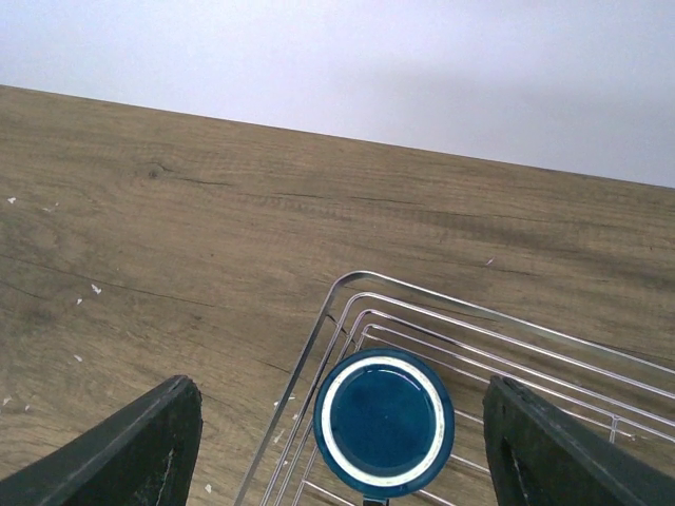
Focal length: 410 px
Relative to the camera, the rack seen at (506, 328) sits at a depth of 35.7 centimeters.
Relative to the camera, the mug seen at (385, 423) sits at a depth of 23.6 centimeters.
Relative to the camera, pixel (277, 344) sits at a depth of 37.7 centimeters.
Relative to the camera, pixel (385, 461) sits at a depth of 22.8 centimeters.
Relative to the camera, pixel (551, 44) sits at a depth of 29.7 centimeters.
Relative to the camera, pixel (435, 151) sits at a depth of 44.0 centimeters.
